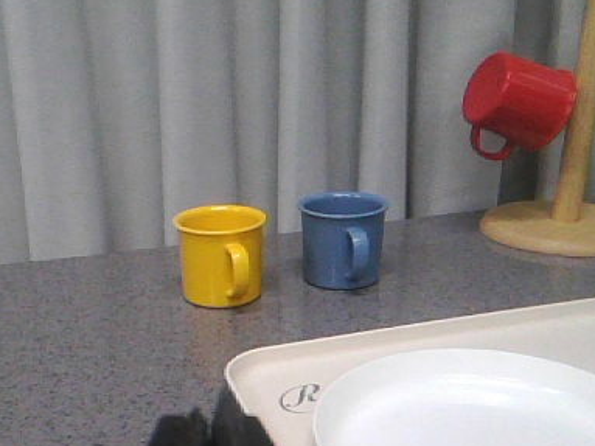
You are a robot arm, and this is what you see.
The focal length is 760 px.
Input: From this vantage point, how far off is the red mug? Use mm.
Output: Looking through the camera, the red mug is about 681 millimeters away.
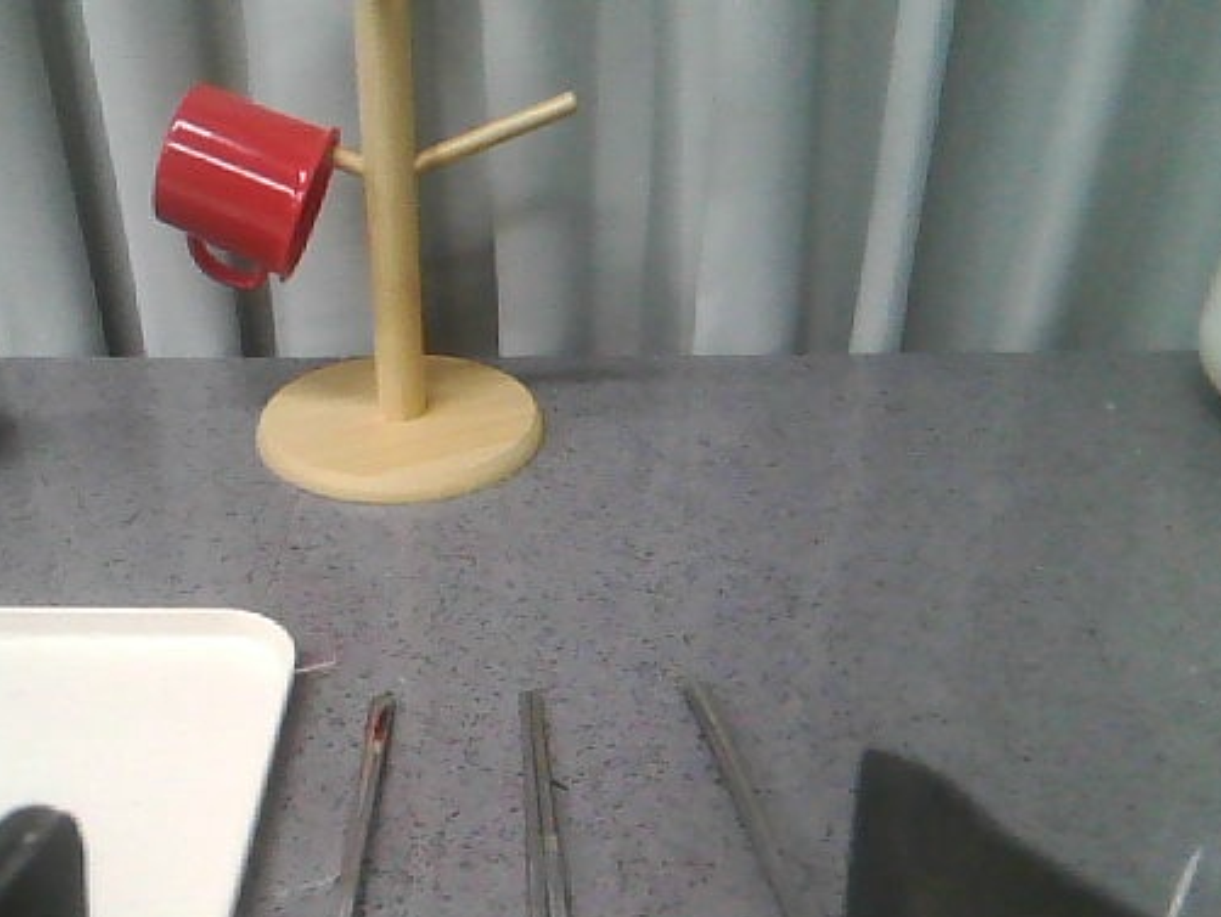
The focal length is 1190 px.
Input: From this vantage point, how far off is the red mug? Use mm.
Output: Looking through the camera, the red mug is about 547 millimeters away.
